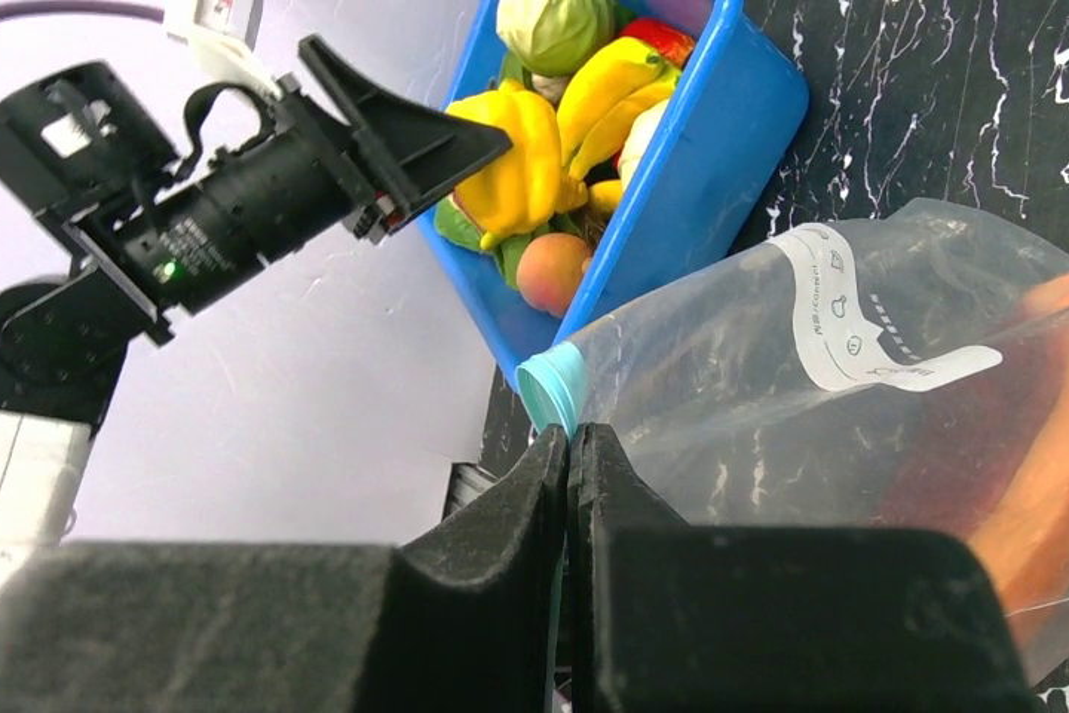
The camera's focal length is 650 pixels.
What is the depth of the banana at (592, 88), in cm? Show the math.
Real span ≈ 3.8 cm
Edges: (577, 72), (611, 107)
Span in pixels = √((611 - 577)² + (107 - 72)²) = 49 px
Distance = focal length × real span / span in pixels = 650 × 3.8 / 49 = 50.4 cm
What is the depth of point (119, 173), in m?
0.303
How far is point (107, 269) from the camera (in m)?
0.300
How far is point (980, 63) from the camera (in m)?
0.361
